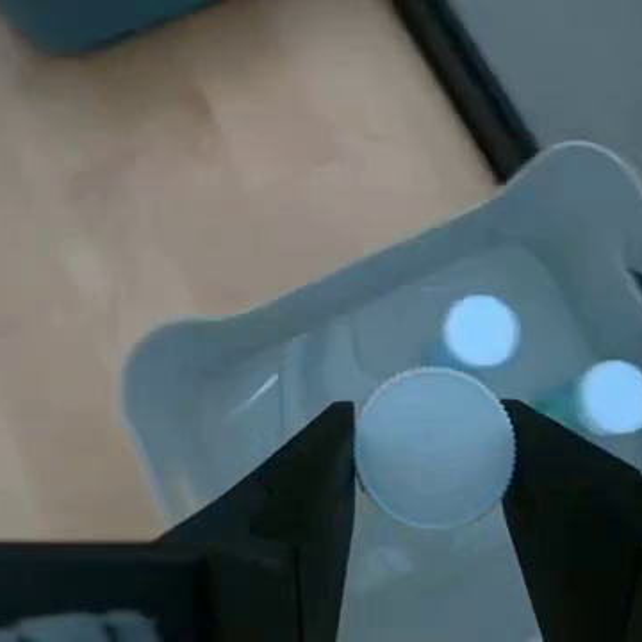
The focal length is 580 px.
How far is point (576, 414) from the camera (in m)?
0.22
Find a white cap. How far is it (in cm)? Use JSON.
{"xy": [368, 453], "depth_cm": 9.6}
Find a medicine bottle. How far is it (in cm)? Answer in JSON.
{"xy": [437, 444], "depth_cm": 9.6}
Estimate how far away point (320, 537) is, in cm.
6.9
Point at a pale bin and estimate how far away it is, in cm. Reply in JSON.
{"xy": [239, 386], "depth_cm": 25.6}
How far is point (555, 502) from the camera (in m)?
0.08
